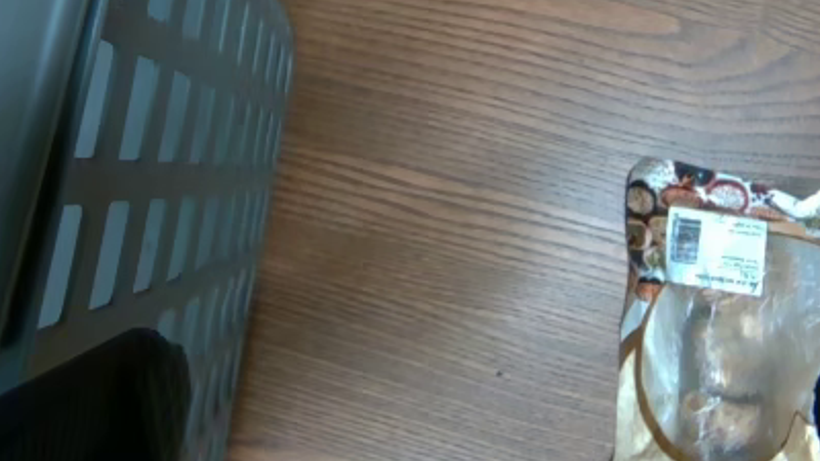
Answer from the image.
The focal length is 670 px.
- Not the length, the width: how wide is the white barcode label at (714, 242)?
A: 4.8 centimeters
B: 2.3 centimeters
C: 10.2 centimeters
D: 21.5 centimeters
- A: 4.8 centimeters
